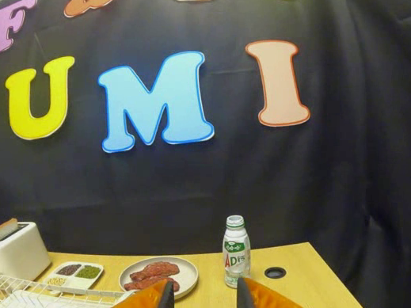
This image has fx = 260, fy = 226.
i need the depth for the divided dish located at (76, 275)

It's 58.3 centimetres away.

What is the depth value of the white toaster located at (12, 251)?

Looks like 50.2 centimetres.

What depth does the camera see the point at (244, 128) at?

Roughly 73.4 centimetres from the viewpoint.

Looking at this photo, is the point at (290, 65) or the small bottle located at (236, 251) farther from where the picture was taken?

The point at (290, 65), it's more distant.

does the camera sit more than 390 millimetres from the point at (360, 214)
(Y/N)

Y

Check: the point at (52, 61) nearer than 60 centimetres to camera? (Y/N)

N

